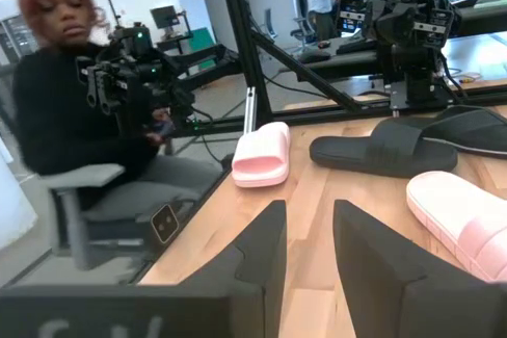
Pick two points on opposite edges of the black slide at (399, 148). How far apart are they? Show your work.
Real size ~ 23.2 cm
Endpoints: (319, 137), (456, 157)
Apparent size = sqrt((456 - 319)**2 + (157 - 137)**2) = 138 px
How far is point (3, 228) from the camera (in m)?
2.314
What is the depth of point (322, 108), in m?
0.833
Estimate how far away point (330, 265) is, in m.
0.371
